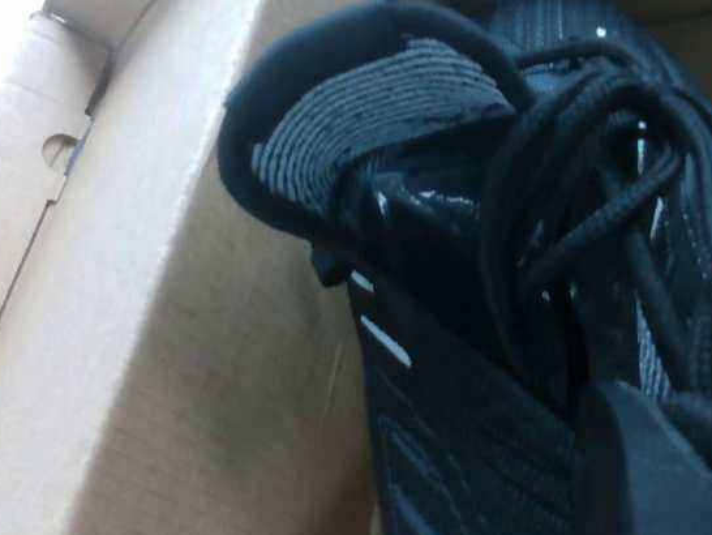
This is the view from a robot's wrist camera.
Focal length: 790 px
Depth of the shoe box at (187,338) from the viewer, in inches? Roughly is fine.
About 7 in.
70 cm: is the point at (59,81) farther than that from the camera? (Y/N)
N.
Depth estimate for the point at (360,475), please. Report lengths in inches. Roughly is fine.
Around 10 in.
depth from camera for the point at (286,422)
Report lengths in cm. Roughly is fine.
Estimated at 21 cm.
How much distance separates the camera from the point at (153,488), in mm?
That's 166 mm.
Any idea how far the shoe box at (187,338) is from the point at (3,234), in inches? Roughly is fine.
About 9 in.
